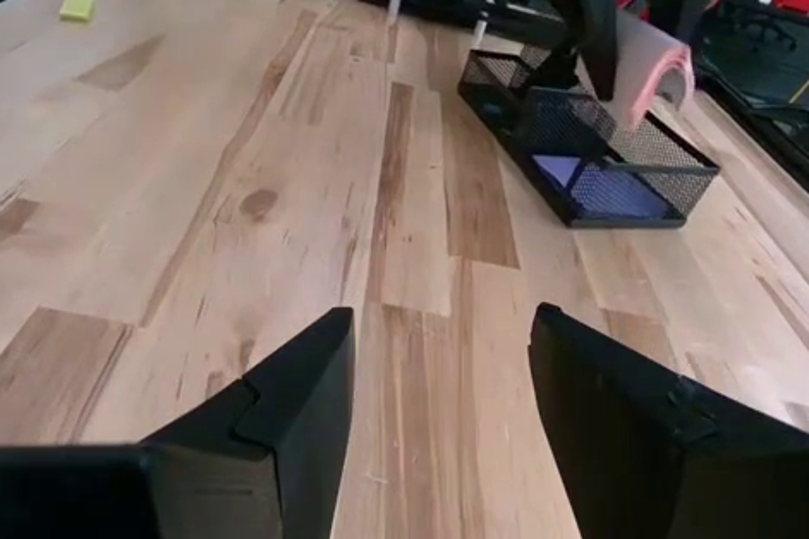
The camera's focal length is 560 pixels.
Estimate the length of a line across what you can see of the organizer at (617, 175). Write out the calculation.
Physical span ≈ 21.8 cm
Edge pixels: (461, 82), (688, 215)
Span in the image = √((688 − 461)² + (215 − 82)²) = 263 px
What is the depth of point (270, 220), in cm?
30.4
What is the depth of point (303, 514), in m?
0.068
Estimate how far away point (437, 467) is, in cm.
21.3
